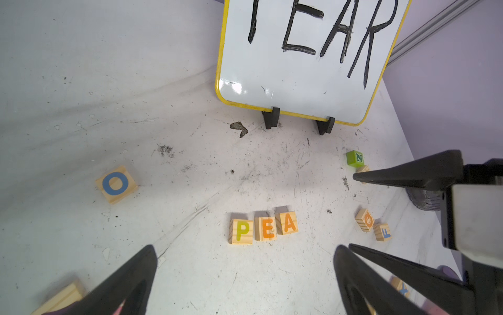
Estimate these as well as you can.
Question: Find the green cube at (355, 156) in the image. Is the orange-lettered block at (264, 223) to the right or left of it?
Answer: left

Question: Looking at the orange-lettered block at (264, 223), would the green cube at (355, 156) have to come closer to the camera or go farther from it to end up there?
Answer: closer

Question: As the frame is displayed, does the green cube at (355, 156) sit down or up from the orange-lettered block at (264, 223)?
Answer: up

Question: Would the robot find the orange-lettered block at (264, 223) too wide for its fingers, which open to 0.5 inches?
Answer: Yes

